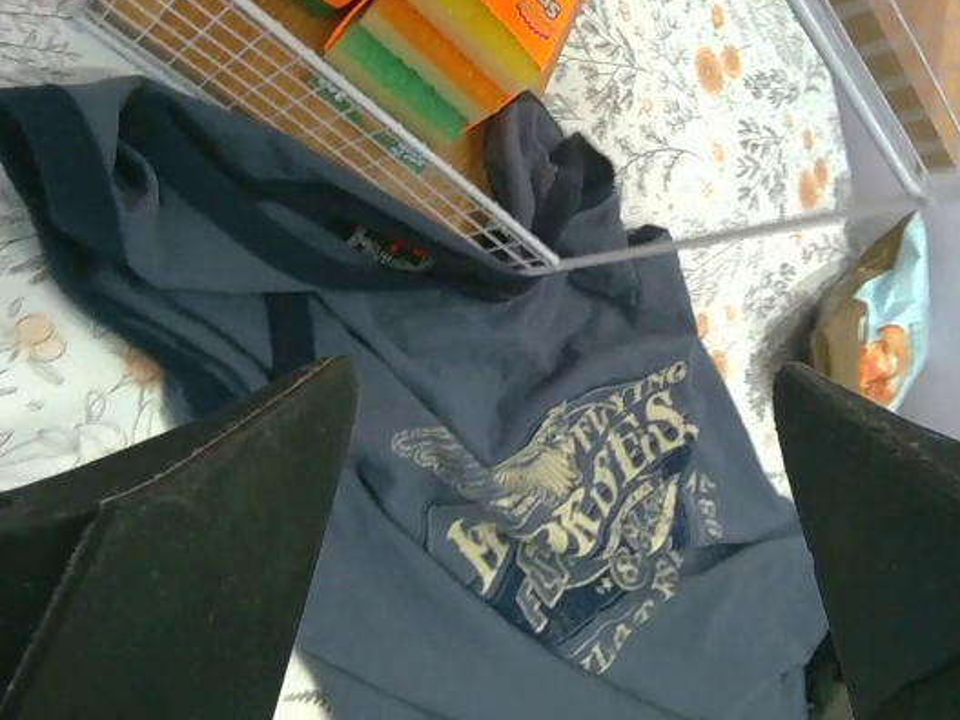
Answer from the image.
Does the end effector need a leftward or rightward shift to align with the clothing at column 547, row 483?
left
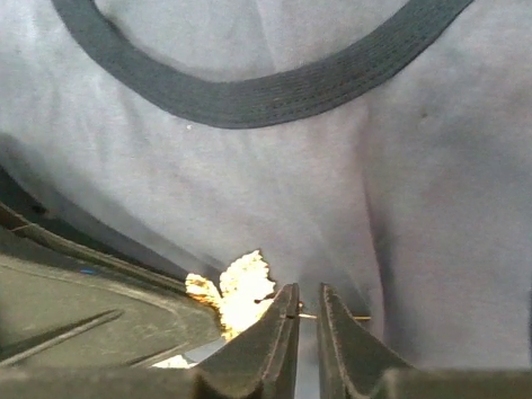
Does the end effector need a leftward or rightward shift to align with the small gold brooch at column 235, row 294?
left
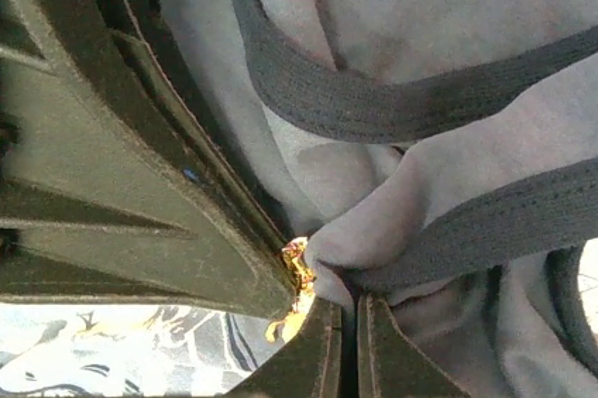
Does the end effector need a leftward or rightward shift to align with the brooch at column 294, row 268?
left
